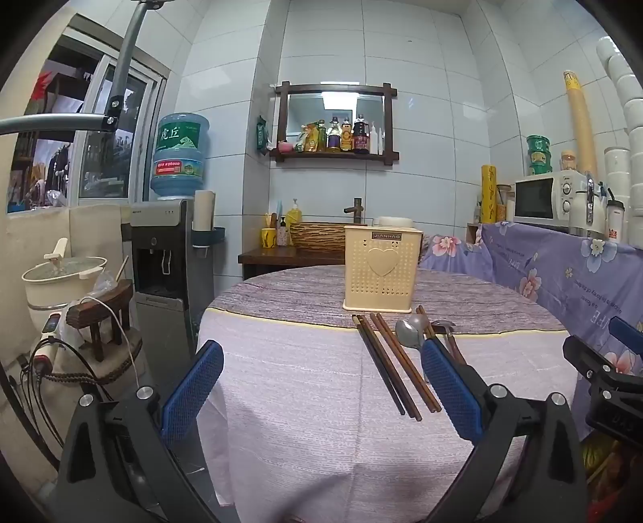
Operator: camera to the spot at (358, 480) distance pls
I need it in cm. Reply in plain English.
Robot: Relative to the camera, the spot at (358, 480) sits at a depth of 13.0 centimetres.
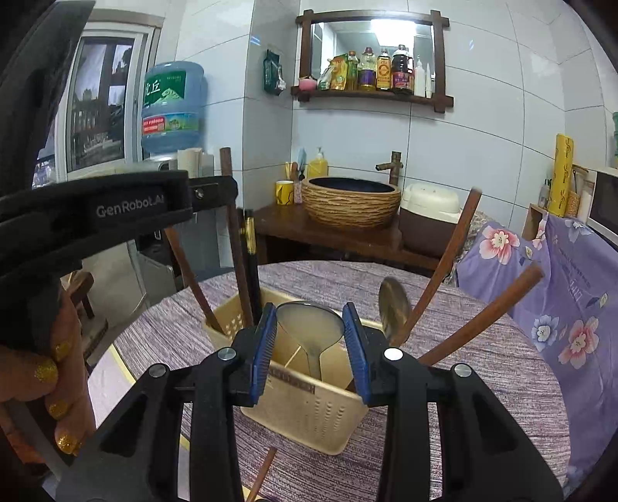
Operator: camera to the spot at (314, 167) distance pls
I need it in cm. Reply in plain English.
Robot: Relative to the camera, the spot at (314, 167) sits at a depth of 108.5 centimetres.
